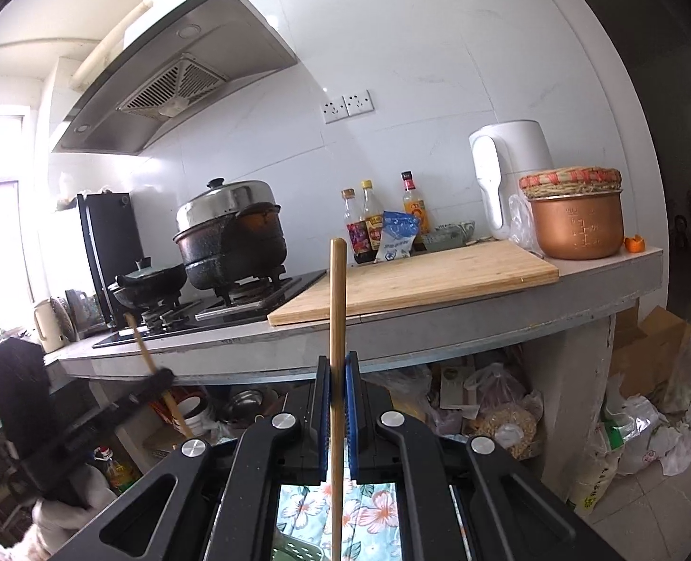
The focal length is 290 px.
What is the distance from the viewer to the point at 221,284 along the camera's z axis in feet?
2.011

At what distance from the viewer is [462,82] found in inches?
29.99

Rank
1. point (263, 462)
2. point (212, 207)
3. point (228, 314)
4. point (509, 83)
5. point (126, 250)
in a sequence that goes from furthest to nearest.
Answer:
point (126, 250) > point (509, 83) > point (228, 314) > point (212, 207) > point (263, 462)

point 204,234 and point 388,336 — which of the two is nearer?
point 388,336

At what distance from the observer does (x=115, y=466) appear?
0.756 m

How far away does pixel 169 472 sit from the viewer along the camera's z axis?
0.171 ft

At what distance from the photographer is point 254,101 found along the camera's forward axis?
90.4 centimetres

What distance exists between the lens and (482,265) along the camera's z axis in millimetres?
432

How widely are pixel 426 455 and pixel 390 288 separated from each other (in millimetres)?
387

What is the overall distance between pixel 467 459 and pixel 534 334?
40.5 centimetres

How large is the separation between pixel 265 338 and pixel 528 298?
1.313 ft

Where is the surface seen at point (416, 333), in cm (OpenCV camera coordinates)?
(10.0, 7.4, 39.5)

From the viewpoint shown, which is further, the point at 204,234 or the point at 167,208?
the point at 167,208

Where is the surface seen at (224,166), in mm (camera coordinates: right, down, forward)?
(-455, -439, 983)

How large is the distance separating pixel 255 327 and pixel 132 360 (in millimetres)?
372

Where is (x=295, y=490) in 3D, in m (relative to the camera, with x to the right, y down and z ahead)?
(-0.084, 0.360, 0.403)

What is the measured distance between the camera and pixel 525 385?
602 mm

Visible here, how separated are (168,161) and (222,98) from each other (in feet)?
1.195

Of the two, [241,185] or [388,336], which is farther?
[241,185]

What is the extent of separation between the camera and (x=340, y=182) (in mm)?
918

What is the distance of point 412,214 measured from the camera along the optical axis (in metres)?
0.843

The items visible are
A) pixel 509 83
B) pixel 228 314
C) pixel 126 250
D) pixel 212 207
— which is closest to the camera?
pixel 212 207

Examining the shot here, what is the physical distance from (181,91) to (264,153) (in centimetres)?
41.0
